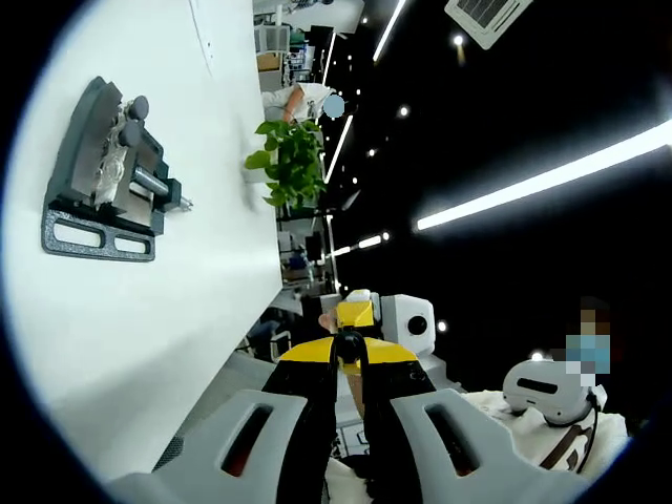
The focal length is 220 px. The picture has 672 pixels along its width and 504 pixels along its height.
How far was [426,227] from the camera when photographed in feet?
9.221

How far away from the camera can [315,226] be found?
5582mm

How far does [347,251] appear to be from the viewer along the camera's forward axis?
5.939 meters

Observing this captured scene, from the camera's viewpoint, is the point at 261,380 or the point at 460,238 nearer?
the point at 261,380

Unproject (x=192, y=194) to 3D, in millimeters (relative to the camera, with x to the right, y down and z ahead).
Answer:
(-246, -79, 292)

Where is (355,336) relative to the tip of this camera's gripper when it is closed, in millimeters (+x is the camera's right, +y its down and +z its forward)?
(3, -4, 7)

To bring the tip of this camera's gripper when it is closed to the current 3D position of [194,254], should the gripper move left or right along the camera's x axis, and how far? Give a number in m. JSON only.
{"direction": "left", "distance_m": 0.239}

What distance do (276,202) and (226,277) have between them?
385mm

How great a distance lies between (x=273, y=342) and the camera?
233.9 cm

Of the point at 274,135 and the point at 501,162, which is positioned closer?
the point at 274,135

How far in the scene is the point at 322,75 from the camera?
4.878m

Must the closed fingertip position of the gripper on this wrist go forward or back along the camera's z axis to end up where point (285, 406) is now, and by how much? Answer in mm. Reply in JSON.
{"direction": "back", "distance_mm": 62}

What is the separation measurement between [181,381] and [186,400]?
0.026 m

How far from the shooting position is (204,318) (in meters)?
0.288

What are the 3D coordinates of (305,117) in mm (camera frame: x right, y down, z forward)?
(-294, -936, 1432)

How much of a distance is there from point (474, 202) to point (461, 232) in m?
0.793

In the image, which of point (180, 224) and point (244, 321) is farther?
point (244, 321)

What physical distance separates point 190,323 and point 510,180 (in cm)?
273.2

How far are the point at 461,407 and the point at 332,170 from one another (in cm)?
610.9

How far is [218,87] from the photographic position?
0.359 m

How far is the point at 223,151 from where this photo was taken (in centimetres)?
45.1

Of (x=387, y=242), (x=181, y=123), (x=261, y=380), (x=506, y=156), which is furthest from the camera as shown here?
(x=387, y=242)

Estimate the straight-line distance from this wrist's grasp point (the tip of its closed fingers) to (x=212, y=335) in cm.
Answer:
31.1

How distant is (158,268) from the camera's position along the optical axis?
18.3cm

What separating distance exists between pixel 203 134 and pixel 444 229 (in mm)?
3211

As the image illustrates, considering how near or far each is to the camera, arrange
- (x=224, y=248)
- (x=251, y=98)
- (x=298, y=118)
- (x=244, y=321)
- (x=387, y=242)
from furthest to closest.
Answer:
(x=387, y=242) → (x=298, y=118) → (x=251, y=98) → (x=244, y=321) → (x=224, y=248)

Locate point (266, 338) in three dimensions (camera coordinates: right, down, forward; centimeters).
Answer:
(-96.9, 116.9, 244.0)
